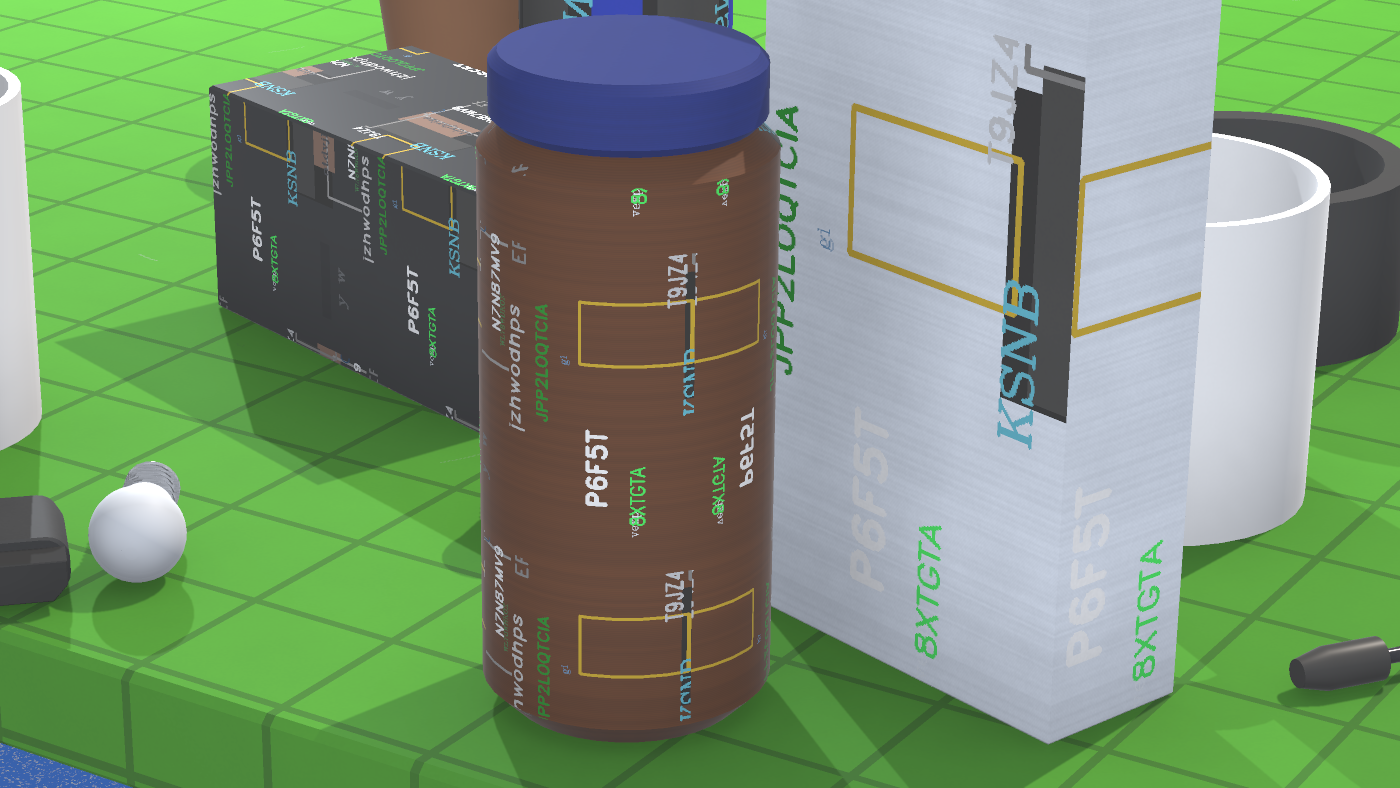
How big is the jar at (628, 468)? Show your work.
Actual size ≈ 15.4 cm
Endpoints: (628, 15), (628, 741)
Size in pixels = 741 - 15 = 726 px
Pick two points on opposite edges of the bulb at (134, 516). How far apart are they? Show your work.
Actual size ≈ 2.2 cm
Endpoints: (110, 494), (179, 558)
Size in pixels = sqrt((179 - 110)^2 + (558 - 494)^2) = 94 px
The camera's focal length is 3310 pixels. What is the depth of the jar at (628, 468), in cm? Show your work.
Distance from the camera = focal length * actual size / size in pixels = 3310 * 15.4 / 726 = 70.2 cm
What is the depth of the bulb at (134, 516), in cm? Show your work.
Distance from the camera = focal length * actual size / size in pixels = 3310 * 2.2 / 94 = 77.5 cm
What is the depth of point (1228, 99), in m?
1.173
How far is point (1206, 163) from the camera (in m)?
0.687
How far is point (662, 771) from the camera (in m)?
0.697
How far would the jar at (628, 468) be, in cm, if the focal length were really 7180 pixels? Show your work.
Distance from the camera = focal length * actual size / size in pixels = 7180 * 15.4 / 726 = 152.3 cm
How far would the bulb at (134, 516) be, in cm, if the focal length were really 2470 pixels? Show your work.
Distance from the camera = focal length * actual size / size in pixels = 2470 * 2.2 / 94 = 57.8 cm
